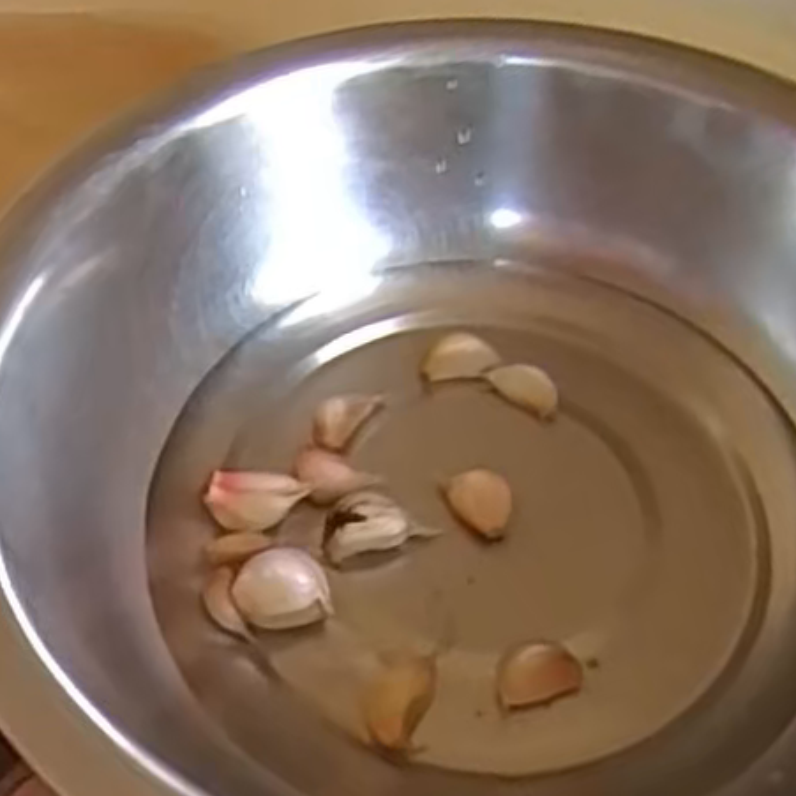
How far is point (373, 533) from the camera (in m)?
0.33
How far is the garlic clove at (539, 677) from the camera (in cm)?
31.2
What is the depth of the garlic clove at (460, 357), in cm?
38.6
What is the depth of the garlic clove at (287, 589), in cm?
31.9
